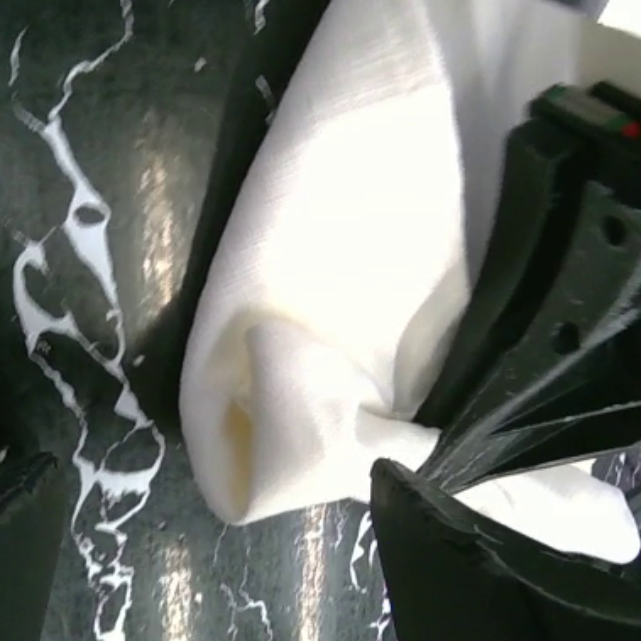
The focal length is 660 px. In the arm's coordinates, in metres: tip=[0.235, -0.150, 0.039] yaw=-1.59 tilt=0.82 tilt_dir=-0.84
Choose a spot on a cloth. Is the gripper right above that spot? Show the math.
Cloth: pixel (335, 298)
Where the gripper would land: (146, 428)
Gap right in the image ≈ 0.053 m
Gap up in the image ≈ 0.031 m
Image right, in the arm's axes = (cos(yaw), sin(yaw)) = (cos(-1.59), sin(-1.59)) = (-0.019, -1.000)
Image up, in the arm's axes = (-sin(yaw), cos(yaw)) = (1.000, -0.019)
Move = gap right * image right + gap up * image up = 0.053 * (-0.019, -1.000) + 0.031 * (1.000, -0.019) = (0.030, -0.054) m
Goal = tip + move = (0.235, -0.150) + (0.030, -0.054) = (0.265, -0.204) m
Length of the move = sqrt(0.030^2 + (-0.054)^2) = 0.062 m
Lined up (within 0.02 m)? 0.062 >= 0.02, so no
